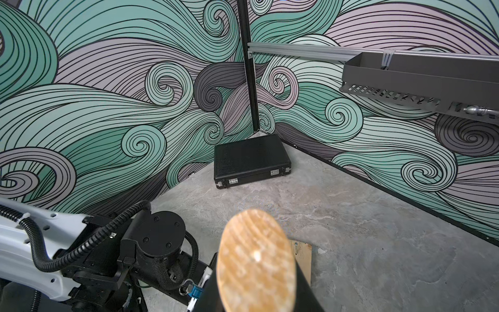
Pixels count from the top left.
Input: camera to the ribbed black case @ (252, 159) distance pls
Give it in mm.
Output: About 714mm.
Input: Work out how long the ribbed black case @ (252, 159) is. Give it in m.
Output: Around 0.299m, longest side.
